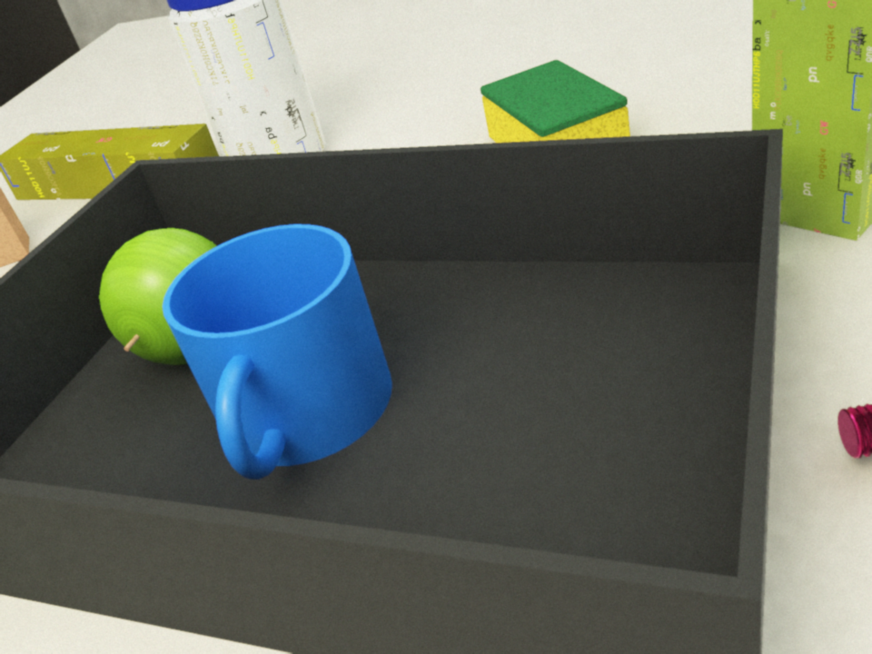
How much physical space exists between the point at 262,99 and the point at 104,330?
0.673 feet

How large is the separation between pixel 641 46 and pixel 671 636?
0.58 meters

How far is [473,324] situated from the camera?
45.4 cm

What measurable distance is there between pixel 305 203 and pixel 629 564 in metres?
0.34

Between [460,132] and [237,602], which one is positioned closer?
[237,602]

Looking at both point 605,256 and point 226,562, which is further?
point 605,256

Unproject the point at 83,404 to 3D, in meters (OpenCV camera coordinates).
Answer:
(-0.193, 0.043, 0.471)

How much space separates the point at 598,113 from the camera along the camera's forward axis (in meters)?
0.54

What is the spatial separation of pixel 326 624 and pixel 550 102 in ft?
1.26

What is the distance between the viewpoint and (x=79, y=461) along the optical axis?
43.2cm

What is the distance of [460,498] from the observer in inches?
14.17

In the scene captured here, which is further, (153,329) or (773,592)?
(153,329)

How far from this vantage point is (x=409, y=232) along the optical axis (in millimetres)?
504

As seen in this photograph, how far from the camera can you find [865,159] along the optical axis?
0.42 m

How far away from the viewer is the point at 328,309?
36.5cm

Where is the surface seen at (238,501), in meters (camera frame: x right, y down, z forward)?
(-0.089, 0.079, 0.386)

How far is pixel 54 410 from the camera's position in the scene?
0.47 metres
